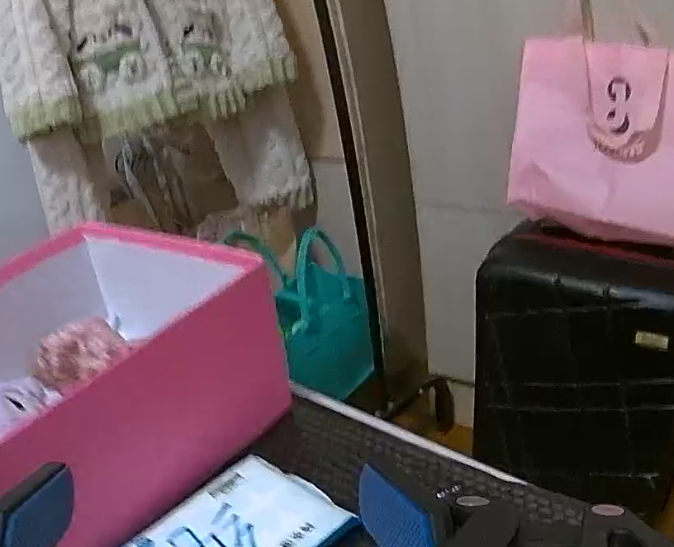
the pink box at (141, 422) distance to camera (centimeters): 30
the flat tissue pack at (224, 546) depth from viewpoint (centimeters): 29
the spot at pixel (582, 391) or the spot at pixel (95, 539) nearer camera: spot at pixel (95, 539)
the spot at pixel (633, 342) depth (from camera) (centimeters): 76
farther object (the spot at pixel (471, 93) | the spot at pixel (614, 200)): spot at pixel (471, 93)
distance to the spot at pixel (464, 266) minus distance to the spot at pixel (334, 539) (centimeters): 84
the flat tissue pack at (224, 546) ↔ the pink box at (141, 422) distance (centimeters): 8
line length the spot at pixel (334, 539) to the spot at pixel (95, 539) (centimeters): 13
